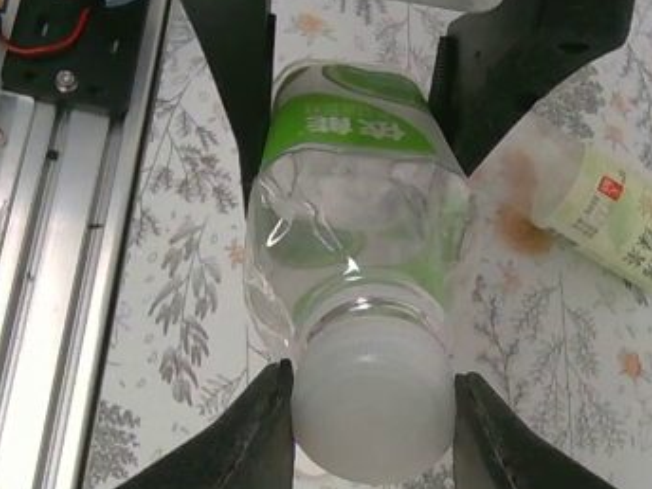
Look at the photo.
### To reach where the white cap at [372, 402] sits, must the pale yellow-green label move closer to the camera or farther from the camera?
closer

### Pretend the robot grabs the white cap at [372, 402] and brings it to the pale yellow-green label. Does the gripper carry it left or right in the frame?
right

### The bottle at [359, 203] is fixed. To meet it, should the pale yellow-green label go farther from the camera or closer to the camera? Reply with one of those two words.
closer

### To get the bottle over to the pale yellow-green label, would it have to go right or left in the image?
right

